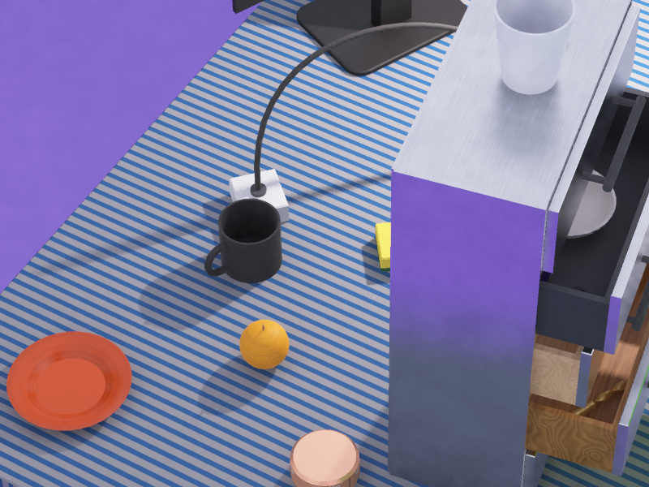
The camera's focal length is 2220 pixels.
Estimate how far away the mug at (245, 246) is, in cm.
290.7
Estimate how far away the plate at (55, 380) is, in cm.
281.1
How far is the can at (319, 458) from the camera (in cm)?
274.2
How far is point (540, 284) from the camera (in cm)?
240.0
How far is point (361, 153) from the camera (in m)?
3.098
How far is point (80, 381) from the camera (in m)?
2.834
